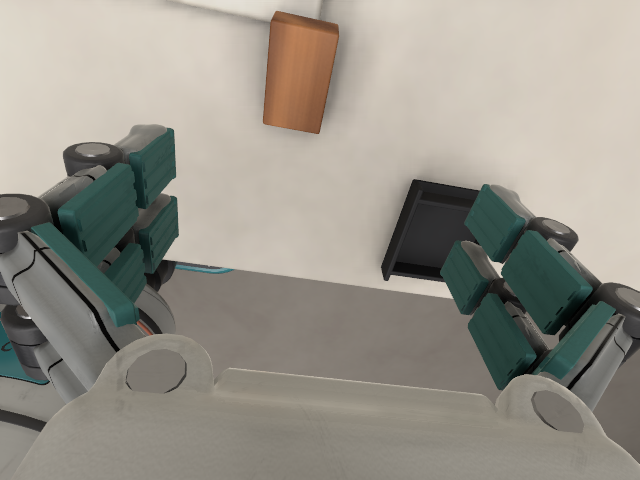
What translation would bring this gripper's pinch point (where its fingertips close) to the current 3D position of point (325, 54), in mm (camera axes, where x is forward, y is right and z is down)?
(115, 2, -125)

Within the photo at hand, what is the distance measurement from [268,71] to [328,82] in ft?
0.155

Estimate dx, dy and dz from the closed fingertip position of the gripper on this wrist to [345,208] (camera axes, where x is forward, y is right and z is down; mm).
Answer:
(236, 26, -22)

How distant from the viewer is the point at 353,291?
4.944ft

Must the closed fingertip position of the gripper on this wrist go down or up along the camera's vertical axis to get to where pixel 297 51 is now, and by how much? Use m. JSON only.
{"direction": "up", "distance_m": 0.127}

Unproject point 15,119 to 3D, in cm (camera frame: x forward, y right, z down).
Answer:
(32.7, -28.2, -11.2)

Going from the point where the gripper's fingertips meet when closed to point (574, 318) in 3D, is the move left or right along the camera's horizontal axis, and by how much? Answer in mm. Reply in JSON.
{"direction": "right", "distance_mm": 69}

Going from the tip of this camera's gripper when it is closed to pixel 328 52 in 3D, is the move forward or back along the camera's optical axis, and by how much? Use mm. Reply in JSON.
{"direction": "forward", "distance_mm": 114}

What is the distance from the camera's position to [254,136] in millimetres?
338

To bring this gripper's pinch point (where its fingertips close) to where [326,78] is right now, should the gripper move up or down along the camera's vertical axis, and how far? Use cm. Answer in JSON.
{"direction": "up", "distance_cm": 11.3}

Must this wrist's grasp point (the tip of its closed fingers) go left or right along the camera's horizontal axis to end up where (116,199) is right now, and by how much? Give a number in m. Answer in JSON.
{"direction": "left", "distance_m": 0.057}

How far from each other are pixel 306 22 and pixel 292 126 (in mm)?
77

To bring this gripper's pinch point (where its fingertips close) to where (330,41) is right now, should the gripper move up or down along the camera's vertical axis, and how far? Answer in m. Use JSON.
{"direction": "up", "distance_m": 0.132}

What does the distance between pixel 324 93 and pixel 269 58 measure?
1.93 inches

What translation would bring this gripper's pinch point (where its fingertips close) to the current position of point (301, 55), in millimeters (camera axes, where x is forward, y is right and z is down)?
(115, -16, -125)

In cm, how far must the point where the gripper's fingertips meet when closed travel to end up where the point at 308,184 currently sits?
22.4

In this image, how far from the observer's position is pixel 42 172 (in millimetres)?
357

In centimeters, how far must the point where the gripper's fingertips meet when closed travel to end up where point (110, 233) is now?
8.0

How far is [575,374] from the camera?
0.069m

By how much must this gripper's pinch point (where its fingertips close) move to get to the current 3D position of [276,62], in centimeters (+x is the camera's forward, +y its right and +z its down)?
(11.9, -3.5, -12.2)
